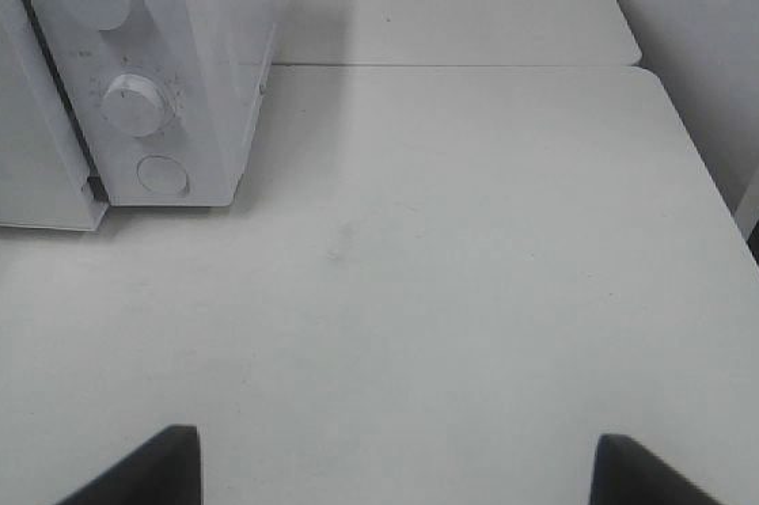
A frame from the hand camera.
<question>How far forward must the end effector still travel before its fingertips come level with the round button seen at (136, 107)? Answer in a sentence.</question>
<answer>In the pointing direction, the distance still to close between the jaws and the round button seen at (136, 107) is 14.1 inches.</answer>
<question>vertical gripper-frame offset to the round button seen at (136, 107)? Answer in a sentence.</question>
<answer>The TCP, moving up or down in the tool frame to center on the round button seen at (136, 107), needs to go 1.2 inches up.</answer>
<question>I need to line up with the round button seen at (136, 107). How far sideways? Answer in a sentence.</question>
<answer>The horizontal offset in the image from the tool tip to the round button seen at (136, 107) is 6.5 inches left.</answer>
